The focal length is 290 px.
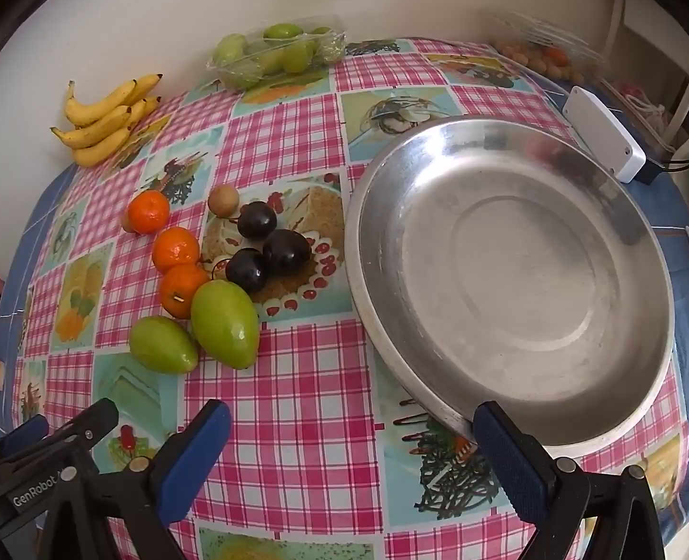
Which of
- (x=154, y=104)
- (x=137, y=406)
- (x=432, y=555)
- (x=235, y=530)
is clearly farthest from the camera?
(x=154, y=104)

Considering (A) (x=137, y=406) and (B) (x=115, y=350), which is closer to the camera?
(A) (x=137, y=406)

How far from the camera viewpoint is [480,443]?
0.090 meters

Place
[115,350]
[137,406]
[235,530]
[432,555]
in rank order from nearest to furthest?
[432,555]
[235,530]
[137,406]
[115,350]

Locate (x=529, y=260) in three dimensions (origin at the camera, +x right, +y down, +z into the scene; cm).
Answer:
(12.4, -1.7, 16.9)

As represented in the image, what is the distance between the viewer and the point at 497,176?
199 millimetres

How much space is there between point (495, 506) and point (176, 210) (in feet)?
1.096

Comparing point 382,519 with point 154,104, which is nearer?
point 382,519

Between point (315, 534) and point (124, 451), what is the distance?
0.526 feet

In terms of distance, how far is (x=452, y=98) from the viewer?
25.3cm

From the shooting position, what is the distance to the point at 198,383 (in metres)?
0.166

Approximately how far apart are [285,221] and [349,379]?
4.76 inches

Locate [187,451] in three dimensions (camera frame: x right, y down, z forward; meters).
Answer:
(-0.048, 0.050, 0.068)

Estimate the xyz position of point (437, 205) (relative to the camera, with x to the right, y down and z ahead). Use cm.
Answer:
(6.4, -5.3, 19.3)

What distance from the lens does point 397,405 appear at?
0.144 meters

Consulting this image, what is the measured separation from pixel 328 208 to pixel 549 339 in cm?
17.3

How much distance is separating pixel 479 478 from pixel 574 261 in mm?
160

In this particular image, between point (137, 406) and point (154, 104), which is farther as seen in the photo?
point (154, 104)

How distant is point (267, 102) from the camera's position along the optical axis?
0.292m

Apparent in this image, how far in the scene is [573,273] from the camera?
0.160 m

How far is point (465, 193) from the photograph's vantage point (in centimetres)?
19.6

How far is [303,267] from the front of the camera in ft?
0.622

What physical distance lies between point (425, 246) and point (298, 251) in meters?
0.079
